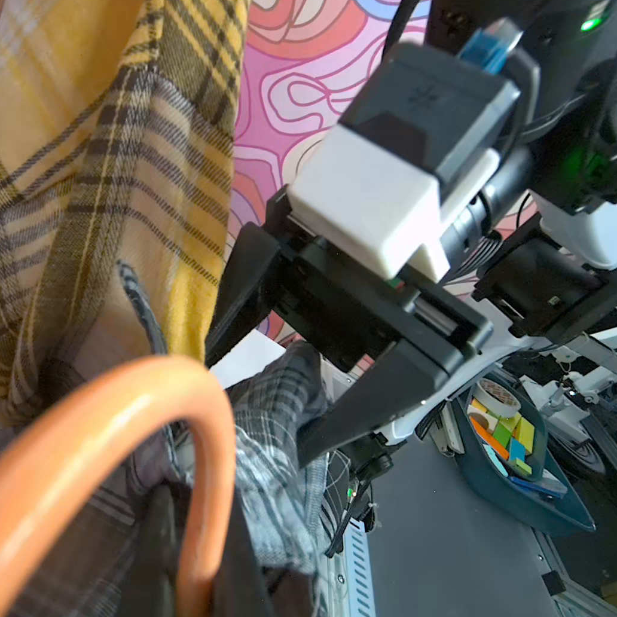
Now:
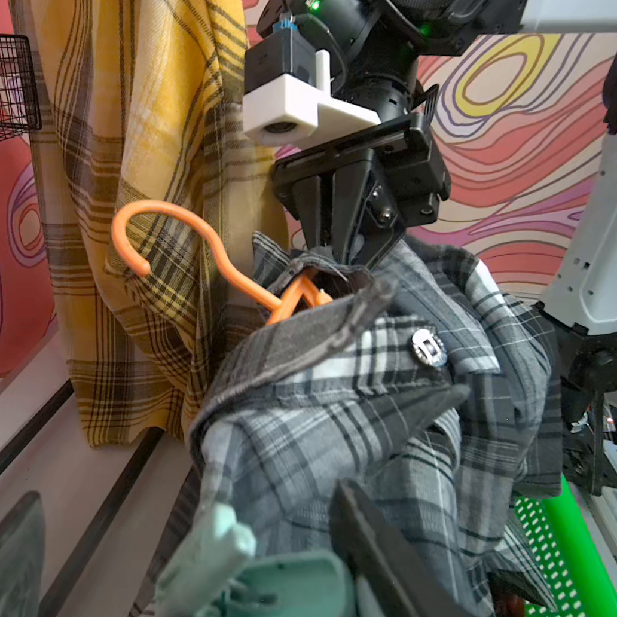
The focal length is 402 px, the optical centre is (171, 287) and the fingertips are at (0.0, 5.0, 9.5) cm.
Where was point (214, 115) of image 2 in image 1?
[130, 81]
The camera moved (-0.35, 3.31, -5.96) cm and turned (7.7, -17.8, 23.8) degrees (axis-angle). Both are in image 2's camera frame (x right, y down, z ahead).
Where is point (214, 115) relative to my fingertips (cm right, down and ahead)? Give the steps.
In image 1: (130, 81)
Lens distortion: small, but non-square pixels can throw off triangulation
Depth by eye ≈ 25.2 cm
Right of the camera ≈ 2.7 cm
Down from the camera ≈ -10.1 cm
Offset = (right, down, depth) - fingertips = (2.7, -10.1, 25.2) - (0.0, 5.0, 9.5) = (2.7, -15.1, 15.7) cm
Is that point where the fingertips would close? no
